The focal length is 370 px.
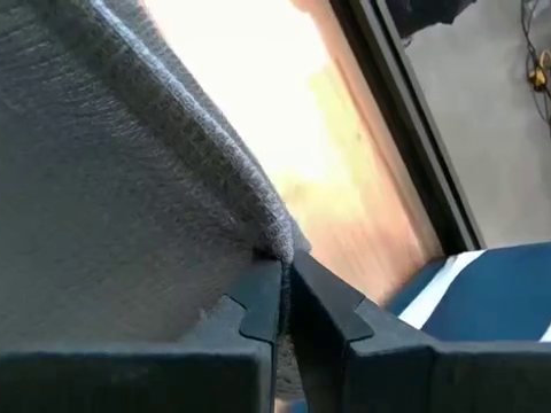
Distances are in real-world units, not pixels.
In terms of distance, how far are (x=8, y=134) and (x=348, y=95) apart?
0.590 feet

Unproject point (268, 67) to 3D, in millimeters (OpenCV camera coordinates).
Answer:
(-4, -75, 200)

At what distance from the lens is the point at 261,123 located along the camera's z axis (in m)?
0.198

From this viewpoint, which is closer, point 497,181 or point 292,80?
point 292,80

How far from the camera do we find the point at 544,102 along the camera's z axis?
7.080ft

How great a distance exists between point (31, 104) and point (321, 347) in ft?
0.410

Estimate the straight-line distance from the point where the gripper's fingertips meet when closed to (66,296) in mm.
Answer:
92

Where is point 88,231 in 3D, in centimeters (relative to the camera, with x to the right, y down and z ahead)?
(-7.1, 0.9, 13.8)

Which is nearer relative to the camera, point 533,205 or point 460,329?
point 460,329

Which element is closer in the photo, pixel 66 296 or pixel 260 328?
pixel 260 328

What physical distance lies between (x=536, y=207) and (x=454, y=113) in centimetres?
90.3

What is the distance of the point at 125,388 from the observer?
0.111ft

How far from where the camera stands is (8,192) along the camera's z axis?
0.419ft

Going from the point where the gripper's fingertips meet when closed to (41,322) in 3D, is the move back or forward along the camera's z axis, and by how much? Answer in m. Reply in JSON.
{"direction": "forward", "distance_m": 0.028}

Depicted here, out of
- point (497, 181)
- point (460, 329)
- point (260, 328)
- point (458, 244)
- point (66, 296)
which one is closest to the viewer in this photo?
point (260, 328)

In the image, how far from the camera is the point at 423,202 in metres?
0.270

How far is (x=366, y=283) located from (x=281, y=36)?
0.515ft

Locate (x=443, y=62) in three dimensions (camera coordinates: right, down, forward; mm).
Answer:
(741, -637, 1676)

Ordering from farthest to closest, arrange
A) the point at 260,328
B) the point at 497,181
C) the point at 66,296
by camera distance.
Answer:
the point at 497,181
the point at 66,296
the point at 260,328

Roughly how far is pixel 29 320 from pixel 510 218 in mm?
2289

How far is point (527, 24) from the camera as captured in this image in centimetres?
203.3

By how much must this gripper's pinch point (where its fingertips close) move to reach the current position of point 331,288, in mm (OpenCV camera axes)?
(7, -2, -31)

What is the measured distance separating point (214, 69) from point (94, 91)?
0.071 m

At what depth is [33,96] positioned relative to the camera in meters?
0.124

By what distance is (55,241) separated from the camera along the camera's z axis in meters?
0.135

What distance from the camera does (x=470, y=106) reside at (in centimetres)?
178.5

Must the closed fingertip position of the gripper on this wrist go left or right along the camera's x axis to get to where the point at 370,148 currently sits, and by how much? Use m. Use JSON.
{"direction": "right", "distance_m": 0.055}
